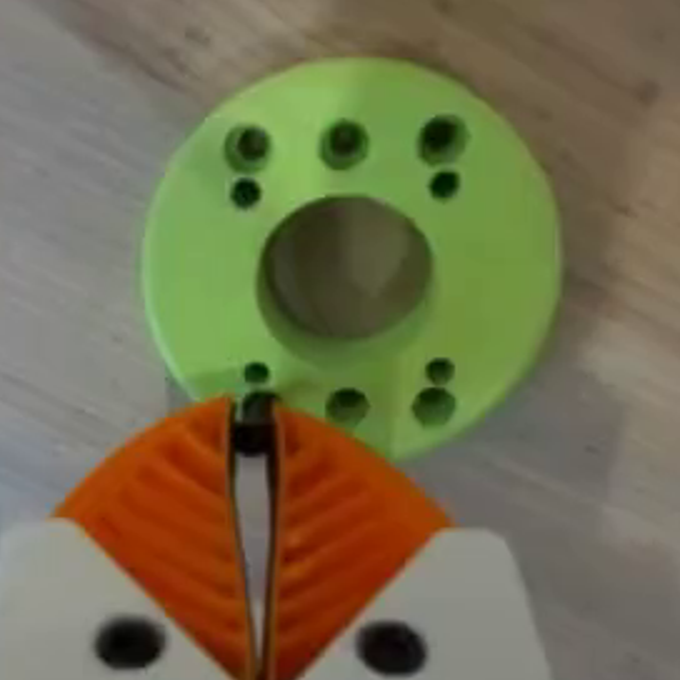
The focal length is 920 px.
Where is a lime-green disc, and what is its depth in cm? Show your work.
Location: (356, 128)
Edges: (162, 187), (554, 307)
Size in pixels = sqrt((554 - 162)^2 + (307 - 187)^2) = 410 px
Actual size: about 8.6 cm
Depth = focal length * actual size / size in pixels = 920 * 8.6 / 410 = 19.3 cm
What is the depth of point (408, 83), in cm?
17.7
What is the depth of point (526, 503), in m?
0.23
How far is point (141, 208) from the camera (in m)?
0.21
